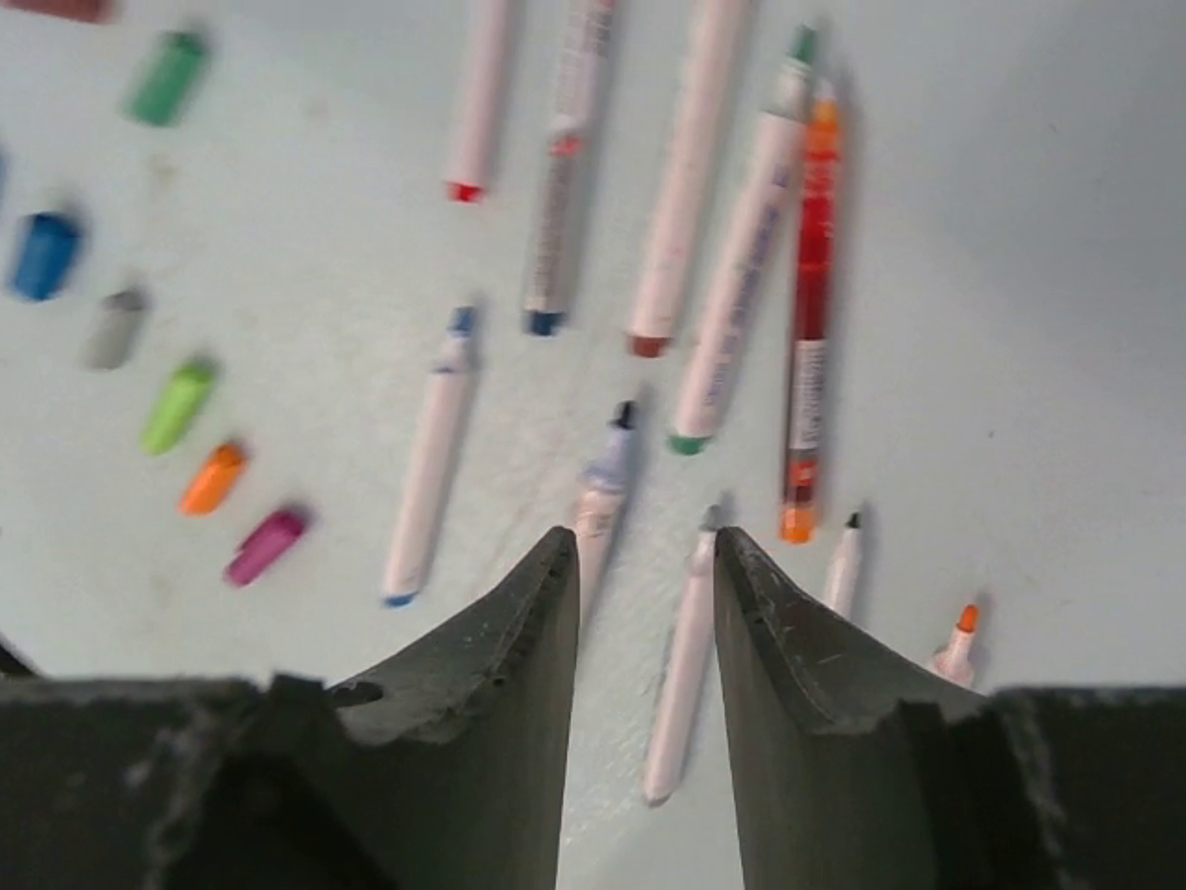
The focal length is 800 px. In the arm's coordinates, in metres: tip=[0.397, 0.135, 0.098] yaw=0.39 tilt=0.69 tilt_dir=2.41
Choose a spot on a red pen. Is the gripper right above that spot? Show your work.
Red pen: pixel (807, 317)
Where the gripper would land: (750, 430)
Offset right in the image ≈ 0.016 m
Offset up in the image ≈ 0.033 m
Image right, in the arm's axes = (cos(yaw), sin(yaw)) = (cos(0.39), sin(0.39)) = (0.925, 0.380)
Image up, in the arm's axes = (-sin(yaw), cos(yaw)) = (-0.380, 0.925)
Move = offset right * image right + offset up * image up = 0.016 * (0.925, 0.380) + 0.033 * (-0.380, 0.925) = (0.002, 0.037) m
New position = tip + move = (0.397, 0.135) + (0.002, 0.037) = (0.399, 0.172) m
Distance to move = sqrt(0.002^2 + 0.037^2) = 0.037 m
Lined up (within 0.02 m)? 0.037 >= 0.02, so no
